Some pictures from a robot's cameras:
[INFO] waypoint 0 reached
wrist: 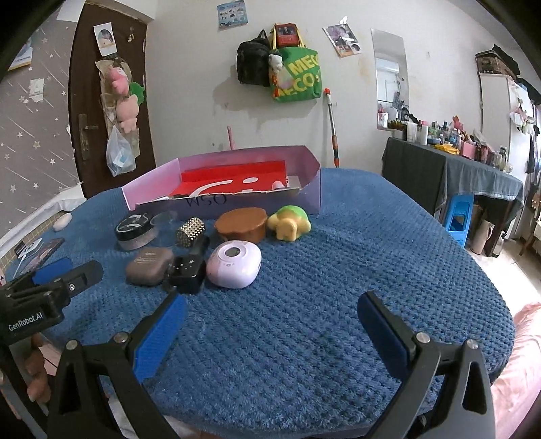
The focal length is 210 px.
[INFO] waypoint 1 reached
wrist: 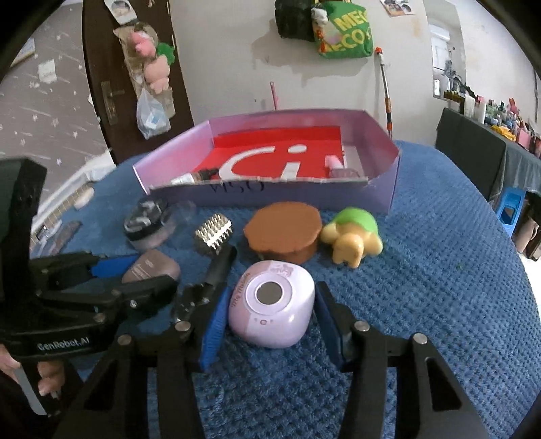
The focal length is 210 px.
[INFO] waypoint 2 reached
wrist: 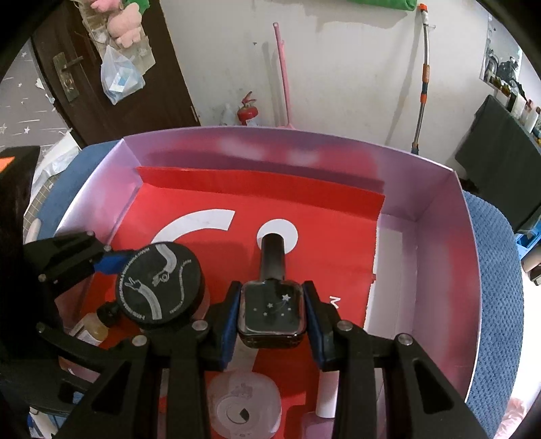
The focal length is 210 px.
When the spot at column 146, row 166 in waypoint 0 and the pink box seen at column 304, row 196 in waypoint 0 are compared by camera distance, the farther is the spot at column 146, row 166 in waypoint 0.
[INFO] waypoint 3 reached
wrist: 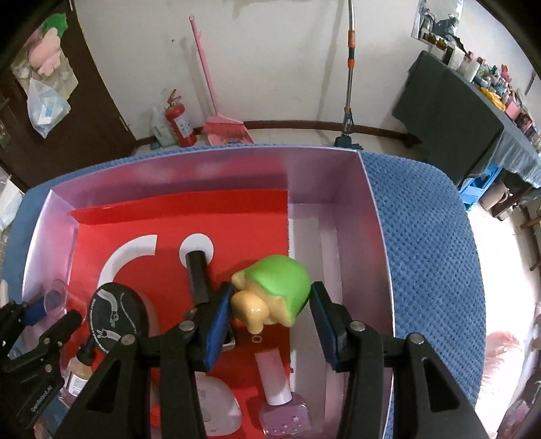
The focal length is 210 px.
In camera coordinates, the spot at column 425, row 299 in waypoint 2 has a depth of 11.1 centimeters.
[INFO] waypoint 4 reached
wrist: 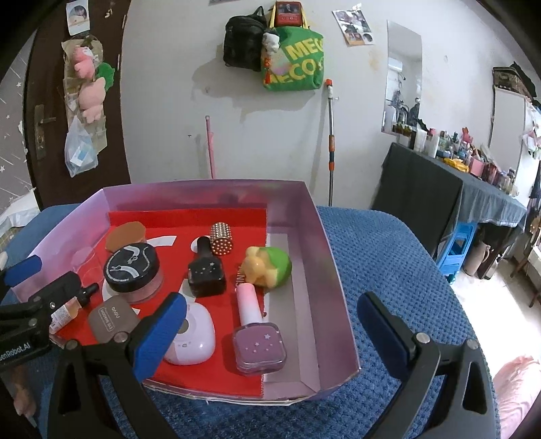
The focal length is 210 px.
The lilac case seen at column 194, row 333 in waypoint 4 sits 12.7 centimeters from the camera.
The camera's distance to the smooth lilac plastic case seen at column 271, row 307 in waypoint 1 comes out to 9.9 centimeters.
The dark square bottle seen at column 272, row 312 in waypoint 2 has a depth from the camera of 10.1 centimeters.
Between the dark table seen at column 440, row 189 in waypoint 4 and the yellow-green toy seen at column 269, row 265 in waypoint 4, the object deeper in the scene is the dark table.
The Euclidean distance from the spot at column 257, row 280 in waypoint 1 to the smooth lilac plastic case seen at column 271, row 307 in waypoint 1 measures 1.8 centimeters.
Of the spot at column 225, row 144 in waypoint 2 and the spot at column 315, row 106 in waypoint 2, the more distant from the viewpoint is the spot at column 315, row 106 in waypoint 2.
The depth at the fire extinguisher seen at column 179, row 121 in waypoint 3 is 100.4 centimeters.
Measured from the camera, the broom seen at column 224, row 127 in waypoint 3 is 109.2 centimeters away.
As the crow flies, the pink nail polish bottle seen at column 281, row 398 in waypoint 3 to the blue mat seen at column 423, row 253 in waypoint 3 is 17.7 centimeters.
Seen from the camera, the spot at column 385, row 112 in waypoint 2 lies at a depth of 87.7 centimeters.
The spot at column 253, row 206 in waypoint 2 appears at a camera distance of 17.7 centimeters.
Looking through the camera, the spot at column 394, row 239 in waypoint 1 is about 15.9 centimeters away.
